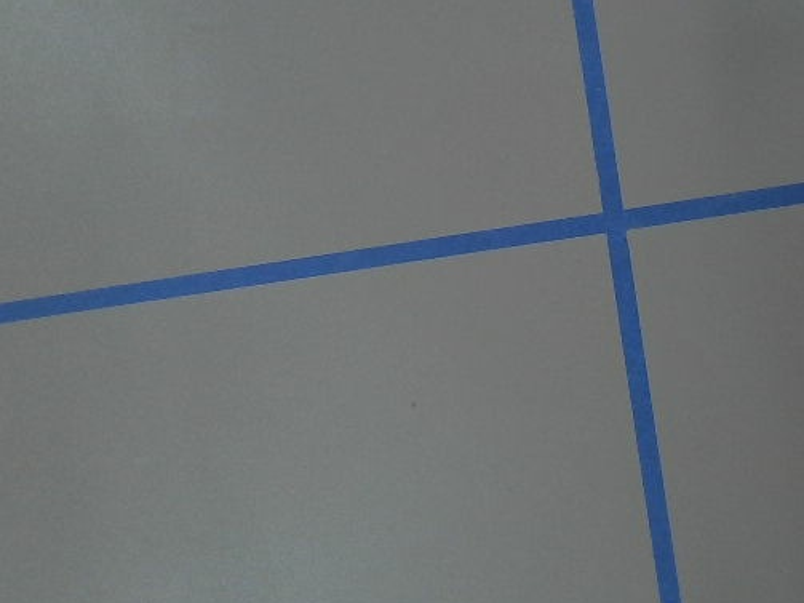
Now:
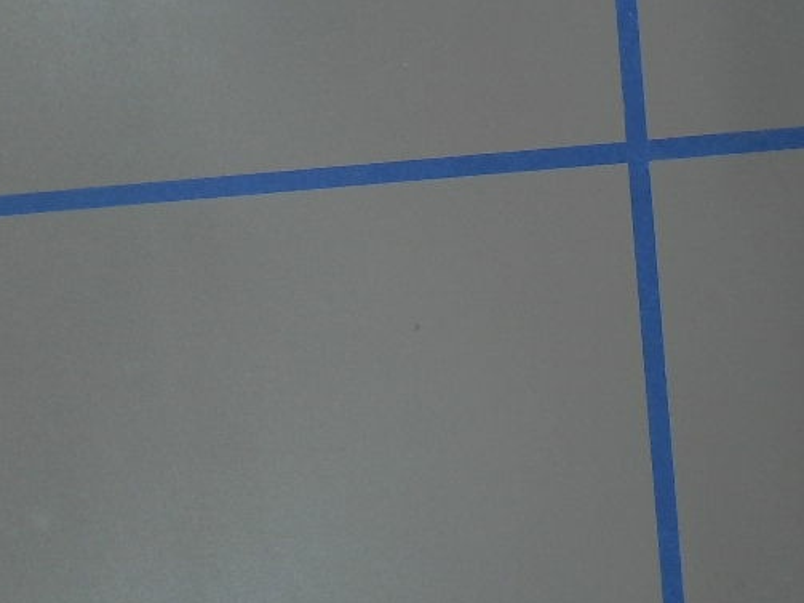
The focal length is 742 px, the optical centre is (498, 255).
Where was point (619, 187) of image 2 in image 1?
[599, 257]
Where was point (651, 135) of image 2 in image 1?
[626, 205]
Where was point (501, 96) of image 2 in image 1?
[479, 177]
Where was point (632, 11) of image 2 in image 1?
[600, 87]
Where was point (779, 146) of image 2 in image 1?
[750, 208]
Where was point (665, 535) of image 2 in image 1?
[666, 587]
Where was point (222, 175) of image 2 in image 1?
[215, 269]
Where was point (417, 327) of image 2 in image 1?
[414, 403]
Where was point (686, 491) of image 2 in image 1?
[683, 545]
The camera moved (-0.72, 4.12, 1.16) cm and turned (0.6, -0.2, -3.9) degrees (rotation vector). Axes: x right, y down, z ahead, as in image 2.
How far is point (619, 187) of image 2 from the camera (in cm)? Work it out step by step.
Match in image 1: (599, 257)
Lens distortion: small
Without the rotation = (599, 257) rotated by (-0.6, 0.2, 3.9) degrees = (601, 272)
Shift in y = 272 - 187 = 85 px
Pixels from centre = 272 - 255 = 17 px
Depth = (focal length * move down - pixels from centre * move ahead) / shift = (742 * 4.12 - 17 * 1.16) / 85 = (3057.04 - 19.72) / 85 = 3037.32 / 85 = 35.7 cm
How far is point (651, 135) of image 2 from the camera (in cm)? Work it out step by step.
Match in image 1: (626, 205)
Lens distortion: small
Without the rotation = (626, 205) rotated by (-0.6, 0.2, 3.9) degrees = (631, 222)
Shift in y = 222 - 135 = 87 px
Pixels from centre = 222 - 255 = -33 px
Depth = (focal length * move down - pixels from centre * move ahead) / shift = (742 * 4.12 - (-33) * 1.16) / 87 = (3057.04 - (-38.28)) / 87 = 3095.32 / 87 = 35.6 cm
